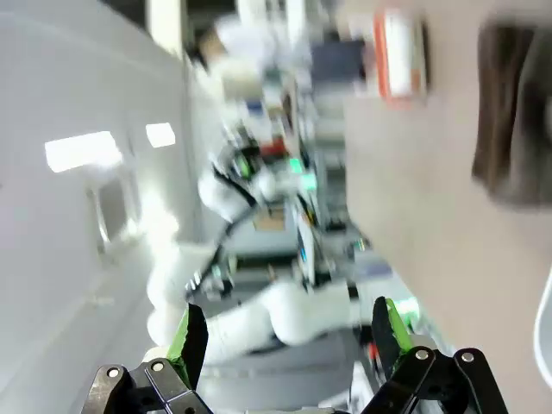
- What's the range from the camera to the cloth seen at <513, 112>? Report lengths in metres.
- approximately 0.21 m
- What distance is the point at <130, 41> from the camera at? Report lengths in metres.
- approximately 3.06 m
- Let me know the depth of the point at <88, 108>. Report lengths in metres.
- approximately 2.30 m
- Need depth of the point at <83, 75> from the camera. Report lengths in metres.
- approximately 2.16 m
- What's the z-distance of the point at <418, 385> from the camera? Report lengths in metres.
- approximately 0.08 m
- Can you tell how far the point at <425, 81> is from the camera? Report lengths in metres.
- approximately 0.39 m
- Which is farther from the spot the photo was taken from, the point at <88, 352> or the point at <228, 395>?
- the point at <228, 395>
